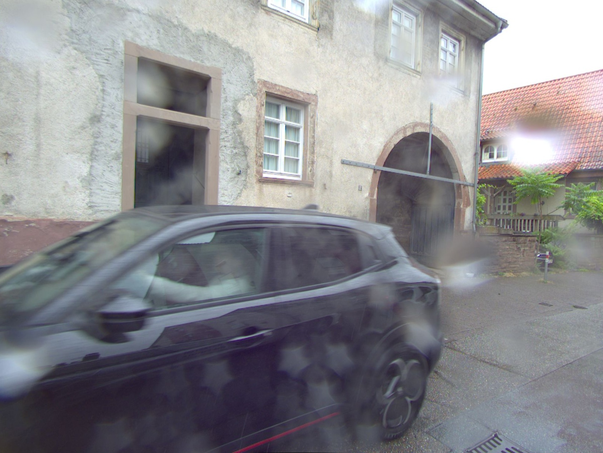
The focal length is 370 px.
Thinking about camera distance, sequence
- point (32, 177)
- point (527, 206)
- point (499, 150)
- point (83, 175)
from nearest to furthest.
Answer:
1. point (32, 177)
2. point (83, 175)
3. point (527, 206)
4. point (499, 150)

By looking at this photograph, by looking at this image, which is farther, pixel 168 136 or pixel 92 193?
pixel 168 136

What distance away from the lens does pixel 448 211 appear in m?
11.1

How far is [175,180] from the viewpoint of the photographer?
299 inches

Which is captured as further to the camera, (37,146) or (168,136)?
(168,136)

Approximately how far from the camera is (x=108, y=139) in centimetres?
516

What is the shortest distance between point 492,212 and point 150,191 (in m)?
17.1

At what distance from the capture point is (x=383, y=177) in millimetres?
13220

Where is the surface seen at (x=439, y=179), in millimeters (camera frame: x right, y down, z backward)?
(4224, -1372, -11377)

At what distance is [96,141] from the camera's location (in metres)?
5.05

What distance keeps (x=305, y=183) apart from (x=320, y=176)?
0.42m

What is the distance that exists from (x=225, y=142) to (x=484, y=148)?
1987 cm

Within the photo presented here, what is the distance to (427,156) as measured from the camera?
9.69 metres

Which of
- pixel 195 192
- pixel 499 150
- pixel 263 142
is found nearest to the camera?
pixel 263 142

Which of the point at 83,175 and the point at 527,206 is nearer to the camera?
the point at 83,175

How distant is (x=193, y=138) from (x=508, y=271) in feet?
33.8

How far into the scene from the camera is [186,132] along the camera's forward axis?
7.64m

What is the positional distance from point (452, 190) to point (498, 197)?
11.3 metres

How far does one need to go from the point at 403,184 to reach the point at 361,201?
4521mm

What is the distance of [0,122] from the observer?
4443 mm

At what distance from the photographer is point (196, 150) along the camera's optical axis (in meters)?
7.52

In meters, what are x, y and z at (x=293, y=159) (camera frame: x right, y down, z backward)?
(-0.16, -1.30, -7.51)

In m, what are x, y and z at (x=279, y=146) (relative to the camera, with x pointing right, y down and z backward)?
(-0.42, -1.48, -7.13)
